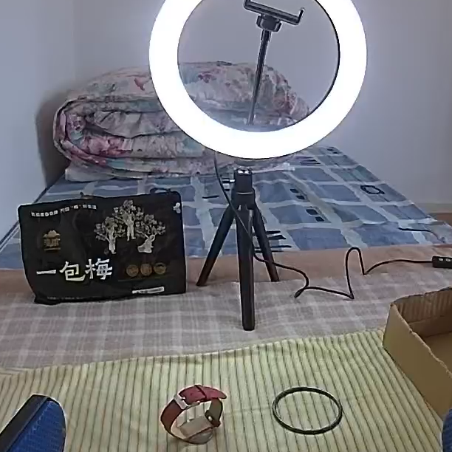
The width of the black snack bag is 5.6 inches.
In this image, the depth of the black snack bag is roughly 23.7 inches.
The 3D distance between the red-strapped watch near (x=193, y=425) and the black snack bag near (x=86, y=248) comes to 12.2 inches.
